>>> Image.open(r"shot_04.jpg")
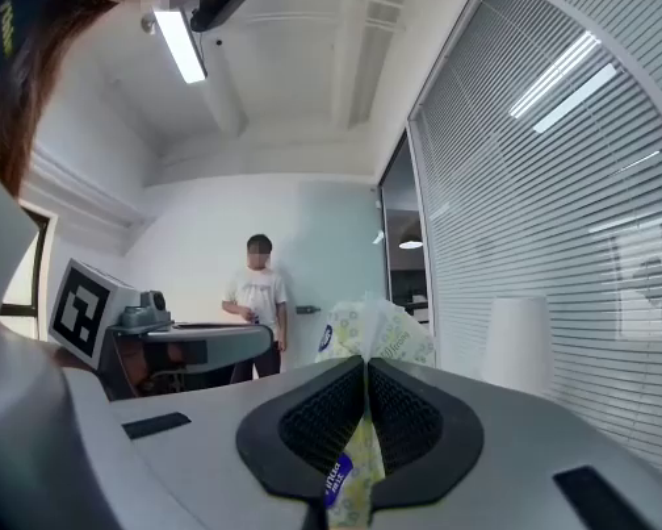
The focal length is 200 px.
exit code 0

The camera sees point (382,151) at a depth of 1.708 metres.
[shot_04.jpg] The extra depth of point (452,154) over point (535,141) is 0.424 metres.
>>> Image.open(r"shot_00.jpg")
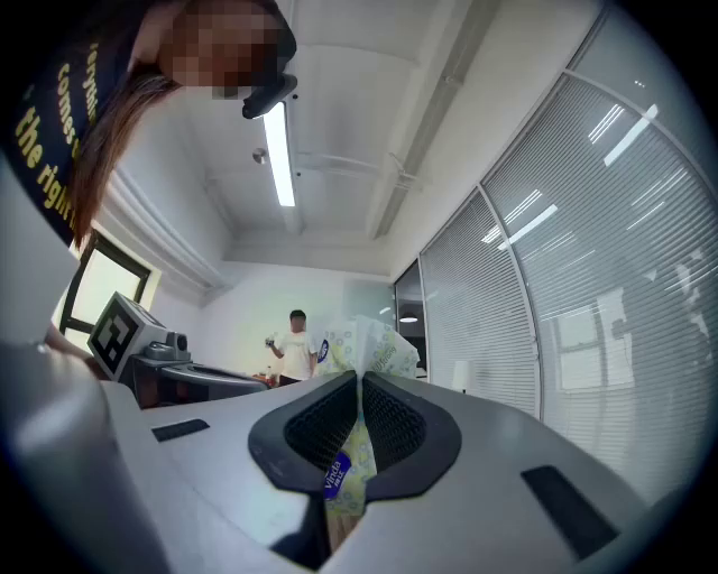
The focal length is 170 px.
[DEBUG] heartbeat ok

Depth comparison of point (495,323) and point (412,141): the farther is point (412,141).
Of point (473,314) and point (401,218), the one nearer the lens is point (473,314).
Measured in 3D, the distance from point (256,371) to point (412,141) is 3.595 metres.
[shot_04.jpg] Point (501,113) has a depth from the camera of 0.426 metres.
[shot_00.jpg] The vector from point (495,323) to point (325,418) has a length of 1.265 metres.
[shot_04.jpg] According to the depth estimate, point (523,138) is 0.366 metres from the camera.
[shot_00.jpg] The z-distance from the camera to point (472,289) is 1.169 metres.
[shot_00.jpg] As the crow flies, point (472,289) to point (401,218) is 1.846 metres.
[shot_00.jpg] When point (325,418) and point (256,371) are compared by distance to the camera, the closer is point (325,418).
